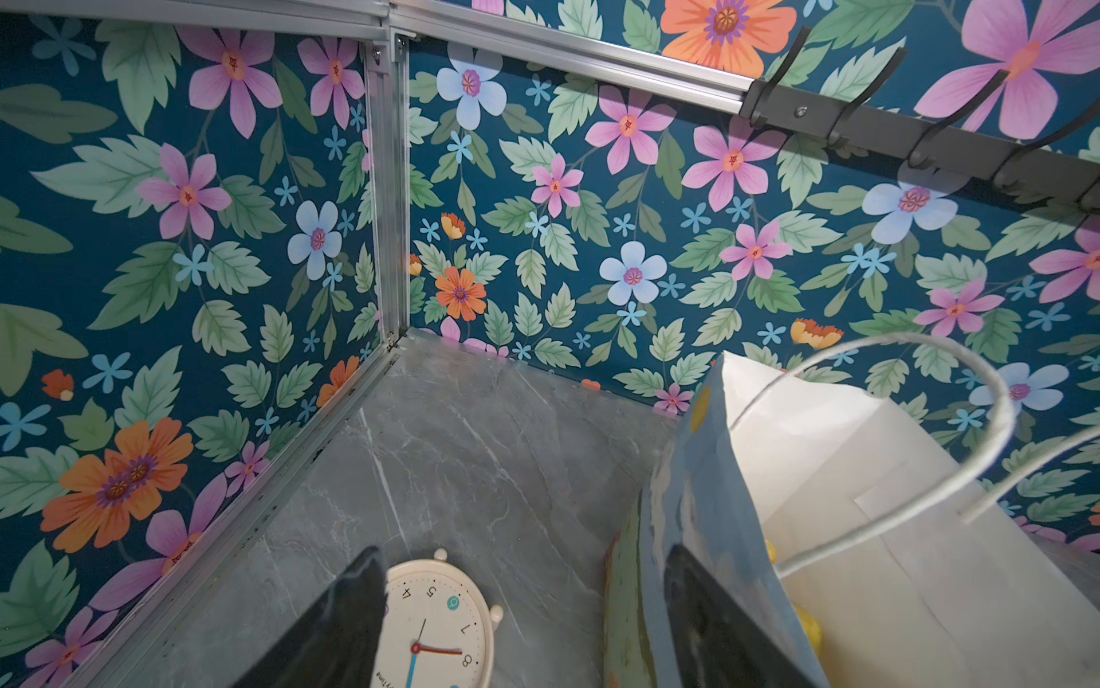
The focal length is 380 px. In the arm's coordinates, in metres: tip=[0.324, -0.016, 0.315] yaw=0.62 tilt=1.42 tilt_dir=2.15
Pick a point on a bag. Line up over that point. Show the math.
Bag: at (941, 603)
Going straight down, the gripper lands: below the picture
Offset right in the picture ≈ 0.241 m
Offset up in the picture ≈ 0.041 m
Picture right, in the arm's axes = (cos(yaw), sin(yaw)) = (cos(0.62), sin(0.62)) = (0.814, 0.581)
Picture up, in the arm's axes = (-sin(yaw), cos(yaw)) = (-0.581, 0.814)
Move = offset right × picture right + offset up × picture up = 0.241 × (0.814, 0.581) + 0.041 × (-0.581, 0.814) = (0.172, 0.173) m
Target = tip + move = (0.324, -0.016) + (0.172, 0.173) = (0.496, 0.157) m
Length of the move = √(0.172² + 0.173²) = 0.244 m
Lined up before moving (within 0.02 m)? 0.244 ≥ 0.02, so no
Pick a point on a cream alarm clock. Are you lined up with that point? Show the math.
Cream alarm clock: at (441, 622)
Going straight down, the gripper lands: below the picture
Offset right in the picture ≈ -0.014 m
Offset up in the picture ≈ 0.090 m
Picture right, in the arm's axes = (cos(yaw), sin(yaw)) = (cos(0.62), sin(0.62)) = (0.814, 0.581)
Picture up, in the arm's axes = (-sin(yaw), cos(yaw)) = (-0.581, 0.814)
Move = offset right × picture right + offset up × picture up = -0.014 × (0.814, 0.581) + 0.090 × (-0.581, 0.814) = (-0.064, 0.065) m
Target = tip + move = (0.324, -0.016) + (-0.064, 0.065) = (0.260, 0.049) m
Length of the move = √((-0.064)² + 0.065²) = 0.091 m
Lined up (within 0.02 m)? 0.091 ≥ 0.02, so no
